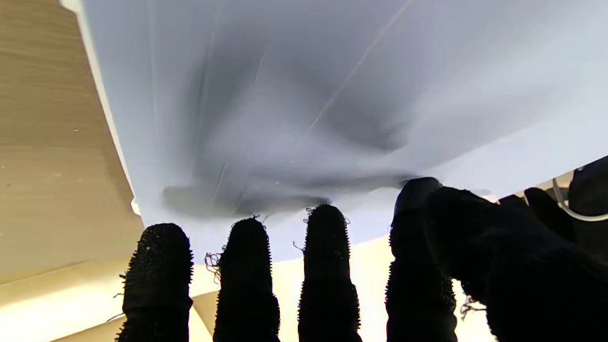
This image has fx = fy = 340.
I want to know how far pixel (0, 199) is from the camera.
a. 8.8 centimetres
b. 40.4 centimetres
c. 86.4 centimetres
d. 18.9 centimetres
d. 18.9 centimetres
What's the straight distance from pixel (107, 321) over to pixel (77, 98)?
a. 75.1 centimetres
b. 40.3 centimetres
b. 40.3 centimetres
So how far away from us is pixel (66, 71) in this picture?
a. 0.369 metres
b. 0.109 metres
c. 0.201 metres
b. 0.109 metres
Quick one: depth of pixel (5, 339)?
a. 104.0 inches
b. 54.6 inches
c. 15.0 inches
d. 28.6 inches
c. 15.0 inches
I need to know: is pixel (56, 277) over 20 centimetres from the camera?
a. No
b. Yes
b. Yes
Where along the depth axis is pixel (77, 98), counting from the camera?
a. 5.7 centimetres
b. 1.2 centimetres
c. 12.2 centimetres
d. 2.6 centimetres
c. 12.2 centimetres
